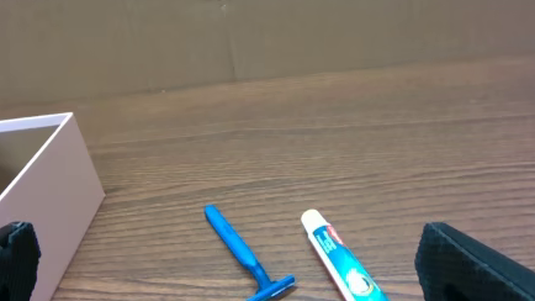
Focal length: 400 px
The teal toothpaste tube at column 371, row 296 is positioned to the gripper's right.
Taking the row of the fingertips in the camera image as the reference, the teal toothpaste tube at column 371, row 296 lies below it.
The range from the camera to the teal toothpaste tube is 25.4 centimetres.
